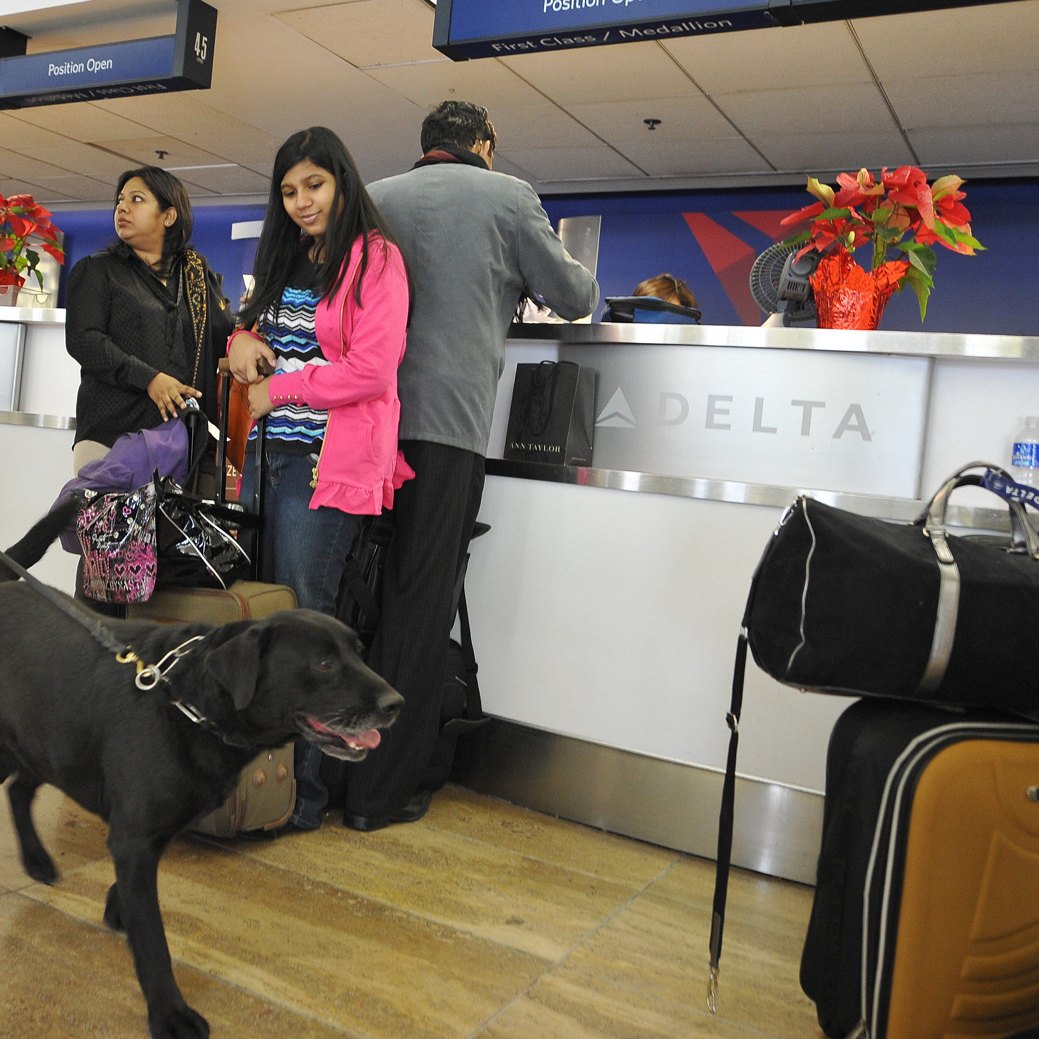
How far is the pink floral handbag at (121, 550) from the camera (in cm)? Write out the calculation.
Opposite edges: (116, 492), (116, 603)
Physical size ≈ 24.3 cm
Size in pixels = 603 − 492 = 111 px
Focal length ≈ 1140 px
Distance from the camera = focal length × physical size / size in pixels = 1140 × 24.3 / 111 = 249.6 cm
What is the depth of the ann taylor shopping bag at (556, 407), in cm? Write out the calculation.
Opposite edges: (549, 361), (549, 463)
Physical size ≈ 27.3 cm
Size in pixels = 463 − 361 = 102 px
Distance from the camera = focal length × physical size / size in pixels = 1140 × 27.3 / 102 = 305.1 cm
